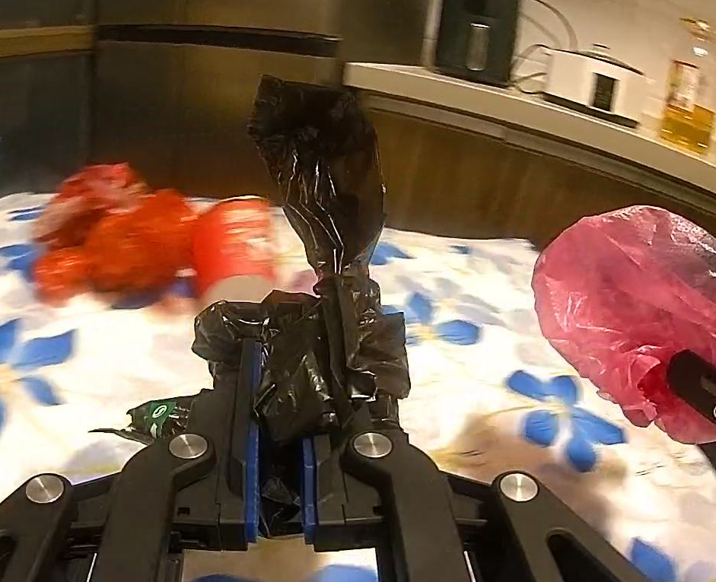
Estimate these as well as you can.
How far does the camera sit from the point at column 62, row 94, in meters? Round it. Somewhere near 1.05 meters.
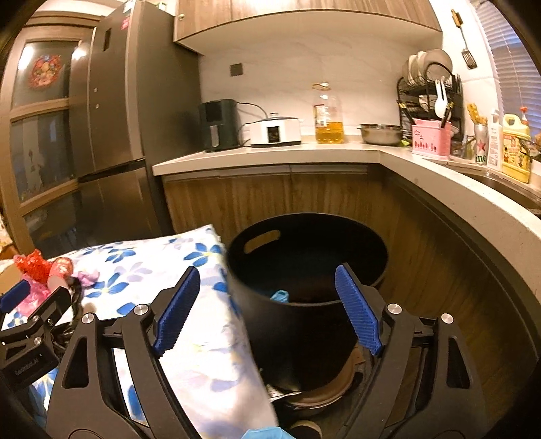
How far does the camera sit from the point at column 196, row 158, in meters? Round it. Somewhere near 0.81 meters.
